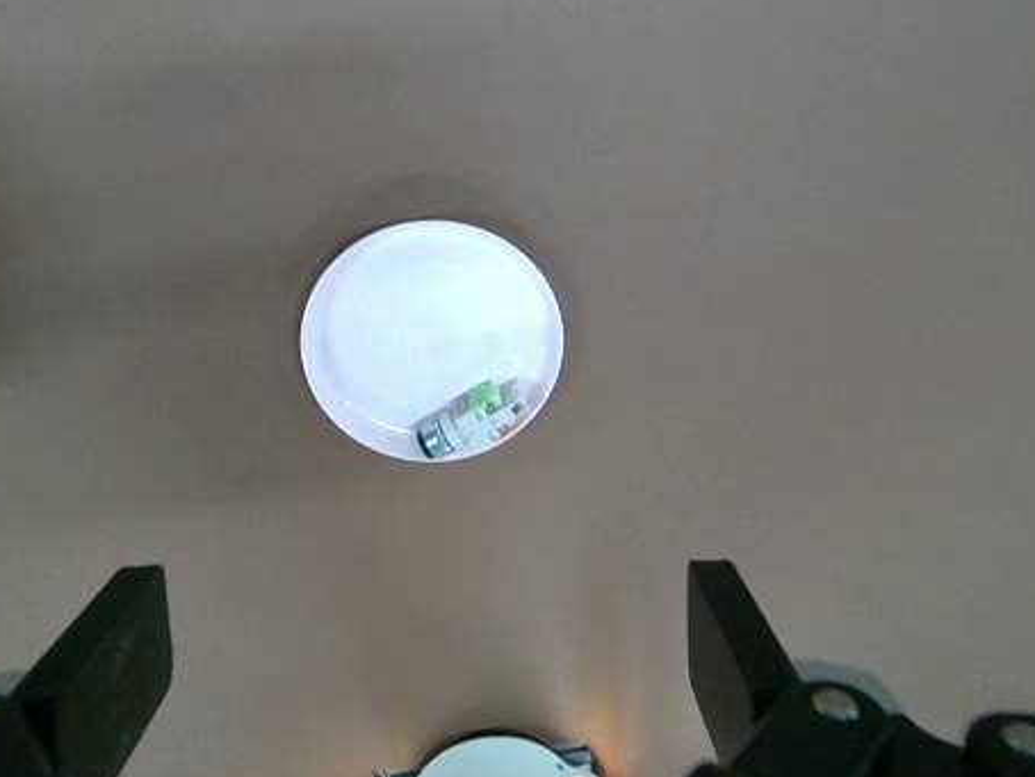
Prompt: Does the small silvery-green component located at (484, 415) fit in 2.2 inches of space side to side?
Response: yes

